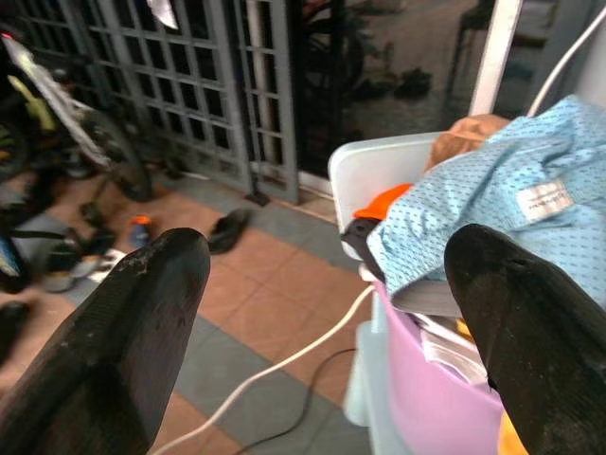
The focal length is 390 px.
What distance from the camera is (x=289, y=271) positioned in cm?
114.0

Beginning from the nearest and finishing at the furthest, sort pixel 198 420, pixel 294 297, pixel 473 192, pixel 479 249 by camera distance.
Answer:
pixel 479 249, pixel 473 192, pixel 198 420, pixel 294 297

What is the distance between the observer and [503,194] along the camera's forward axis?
12.07 inches

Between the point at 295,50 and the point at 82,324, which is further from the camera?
the point at 295,50

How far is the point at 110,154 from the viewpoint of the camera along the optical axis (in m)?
1.328

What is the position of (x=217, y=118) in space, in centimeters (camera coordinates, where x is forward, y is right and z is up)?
(132.5, -30.5, 37.3)

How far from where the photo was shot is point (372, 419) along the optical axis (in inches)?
22.14

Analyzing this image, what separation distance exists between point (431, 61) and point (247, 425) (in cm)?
99.7

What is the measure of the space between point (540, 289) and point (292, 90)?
1113mm

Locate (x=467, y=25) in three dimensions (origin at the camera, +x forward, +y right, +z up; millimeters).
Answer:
(906, 387, 481)

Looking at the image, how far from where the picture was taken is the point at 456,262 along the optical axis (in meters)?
0.097

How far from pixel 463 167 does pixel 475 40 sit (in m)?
0.757

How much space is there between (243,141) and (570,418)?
1294 millimetres

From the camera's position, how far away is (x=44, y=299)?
110.8 cm

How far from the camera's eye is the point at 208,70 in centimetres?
125.2

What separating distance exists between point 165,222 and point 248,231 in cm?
30.5

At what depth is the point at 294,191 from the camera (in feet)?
4.292

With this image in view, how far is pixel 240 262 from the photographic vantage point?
117.3cm

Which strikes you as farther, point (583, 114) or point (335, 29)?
point (335, 29)

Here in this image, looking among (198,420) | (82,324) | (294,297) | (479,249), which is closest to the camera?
(82,324)

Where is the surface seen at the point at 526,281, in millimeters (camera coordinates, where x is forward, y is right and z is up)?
(71, 42, -10)

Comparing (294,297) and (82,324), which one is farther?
(294,297)

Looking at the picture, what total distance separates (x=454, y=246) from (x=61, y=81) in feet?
5.096
